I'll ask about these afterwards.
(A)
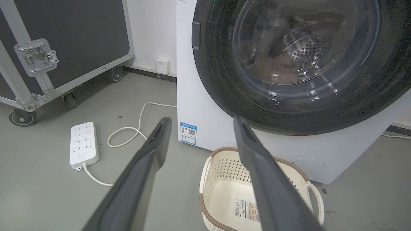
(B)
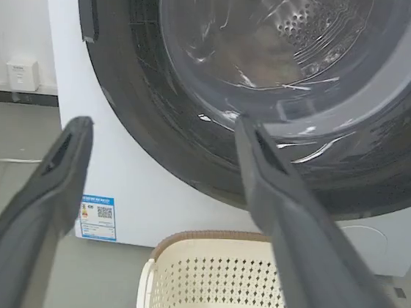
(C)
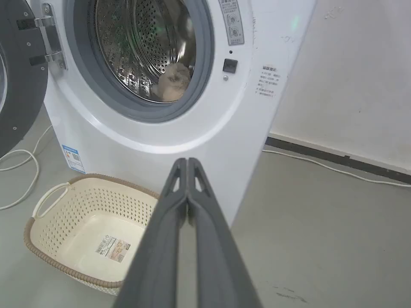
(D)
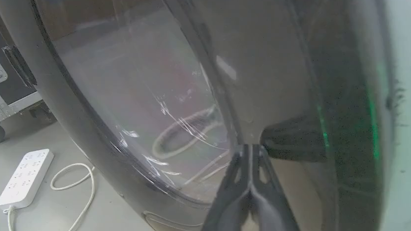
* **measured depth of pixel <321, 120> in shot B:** 21 inches
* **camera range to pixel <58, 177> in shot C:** 29 inches
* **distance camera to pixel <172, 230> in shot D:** 13 inches
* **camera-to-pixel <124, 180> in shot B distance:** 24 inches
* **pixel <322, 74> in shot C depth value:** 32 inches
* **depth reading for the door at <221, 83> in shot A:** 18 inches
